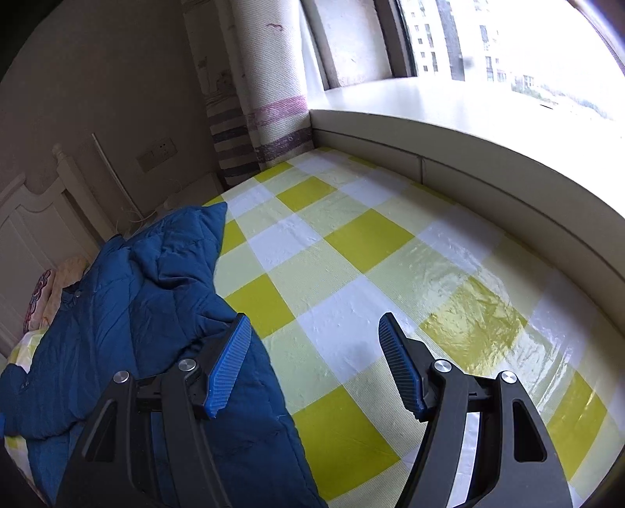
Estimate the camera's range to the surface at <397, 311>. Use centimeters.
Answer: 14.4 centimeters
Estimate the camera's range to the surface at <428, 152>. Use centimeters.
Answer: 19.8 centimeters
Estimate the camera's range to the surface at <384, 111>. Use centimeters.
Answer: 22.9 centimeters
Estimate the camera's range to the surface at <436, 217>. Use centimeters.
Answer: 19.1 centimeters
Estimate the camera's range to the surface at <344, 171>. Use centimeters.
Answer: 28.8 centimeters
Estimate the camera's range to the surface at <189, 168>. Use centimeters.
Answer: 87.8 centimeters
